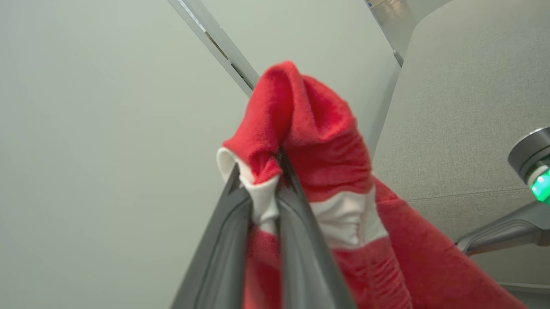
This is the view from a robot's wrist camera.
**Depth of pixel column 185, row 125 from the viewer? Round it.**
23in.

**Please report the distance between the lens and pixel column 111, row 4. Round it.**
19in.

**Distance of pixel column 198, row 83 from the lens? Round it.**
25in.

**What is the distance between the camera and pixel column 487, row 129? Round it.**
19in.

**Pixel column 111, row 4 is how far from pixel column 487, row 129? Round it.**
31in.

